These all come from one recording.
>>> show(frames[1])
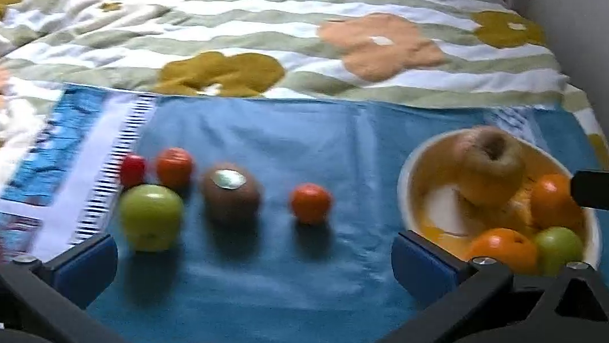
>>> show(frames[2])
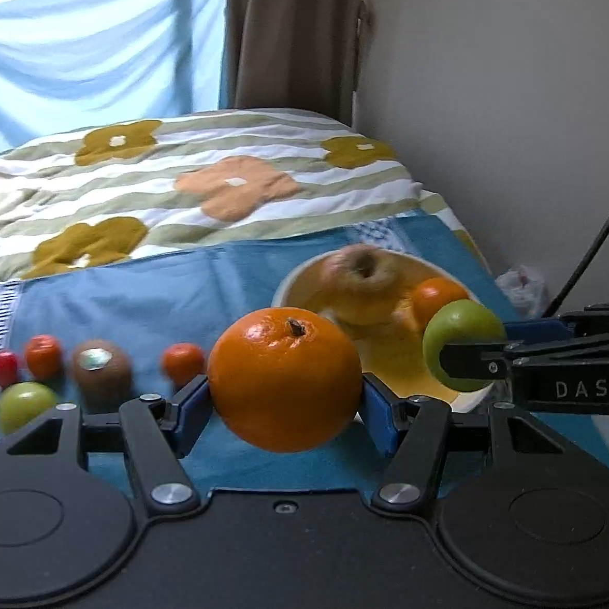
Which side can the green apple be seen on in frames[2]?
left
